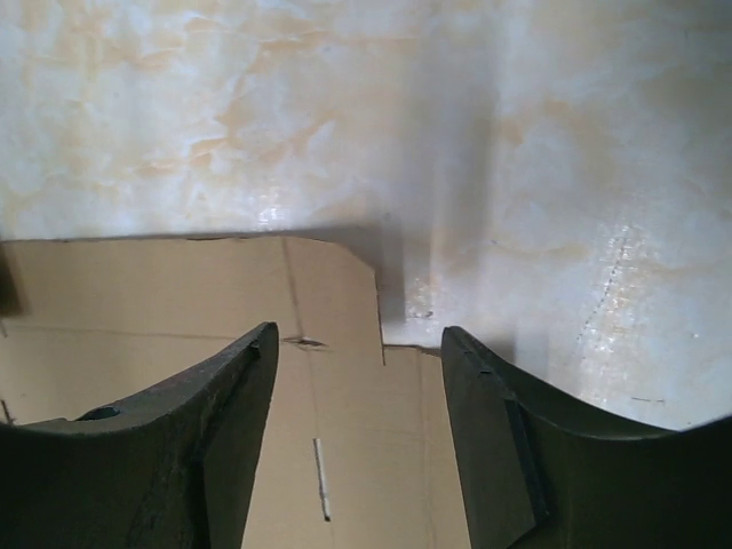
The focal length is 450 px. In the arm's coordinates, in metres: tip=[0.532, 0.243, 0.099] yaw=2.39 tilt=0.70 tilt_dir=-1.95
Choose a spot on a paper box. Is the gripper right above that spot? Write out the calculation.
Paper box: pixel (160, 297)
Where the gripper would land: (401, 287)
Offset right in the image ~ -0.143 m
Offset up in the image ~ -0.019 m
Image right, in the arm's axes = (cos(yaw), sin(yaw)) = (cos(2.39), sin(2.39)) = (-0.731, 0.683)
Image up, in the arm's axes = (-sin(yaw), cos(yaw)) = (-0.683, -0.731)
Move = offset right * image right + offset up * image up = -0.143 * (-0.731, 0.683) + (-0.019) * (-0.683, -0.731) = (0.118, -0.084) m
Goal = tip + move = (0.532, 0.243) + (0.118, -0.084) = (0.650, 0.159) m
Length of the move = sqrt(0.118**2 + (-0.084)**2) = 0.145 m
Lined up (within 0.02 m)? 0.145 >= 0.02, so no
